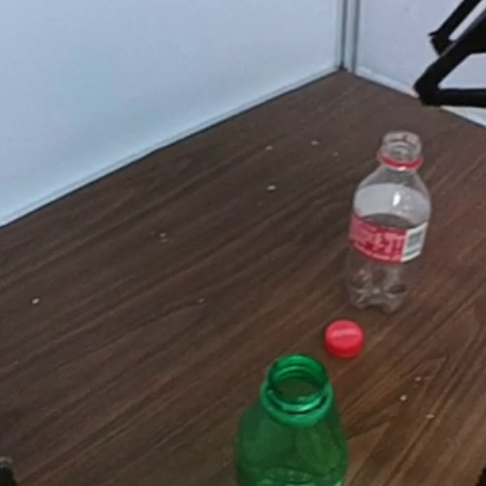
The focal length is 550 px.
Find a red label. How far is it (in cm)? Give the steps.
Location: (377, 242)
Edge pixels: (349, 231), (403, 249)
Apparent size = sqrt((403 - 349)**2 + (249 - 231)**2) = 57 px
True size ~ 4.4 cm
Distance from the camera = focal length * true size / apparent size = 550 * 4.4 / 57 = 42.5 cm
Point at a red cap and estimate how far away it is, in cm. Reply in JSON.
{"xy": [344, 338], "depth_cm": 42.2}
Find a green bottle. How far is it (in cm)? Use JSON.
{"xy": [294, 454], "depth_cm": 23.3}
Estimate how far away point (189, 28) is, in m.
0.672
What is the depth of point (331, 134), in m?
0.703
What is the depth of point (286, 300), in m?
0.474
